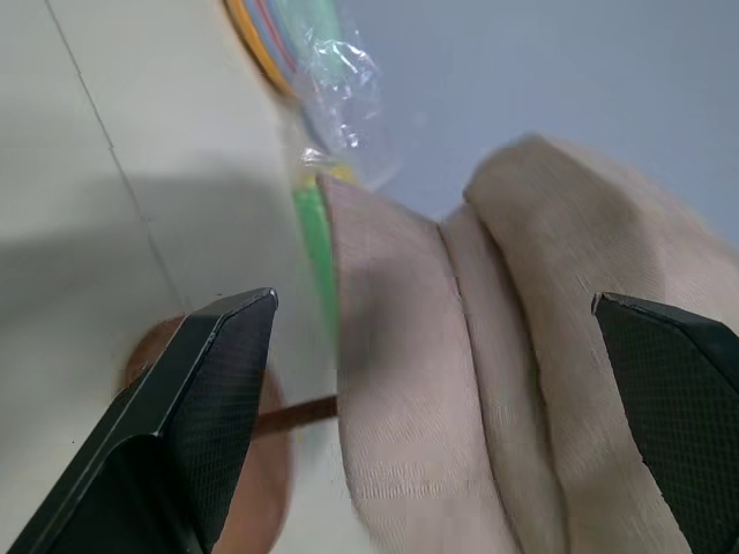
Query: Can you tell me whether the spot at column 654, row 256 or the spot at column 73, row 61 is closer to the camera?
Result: the spot at column 654, row 256
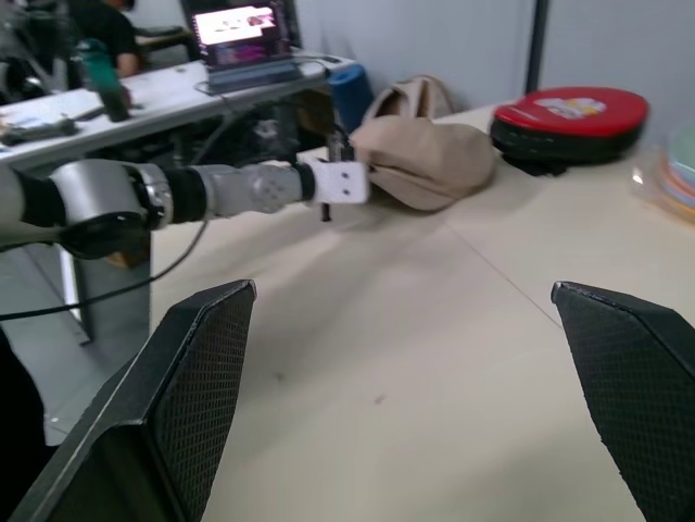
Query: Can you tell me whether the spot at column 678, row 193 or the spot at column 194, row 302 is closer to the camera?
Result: the spot at column 194, row 302
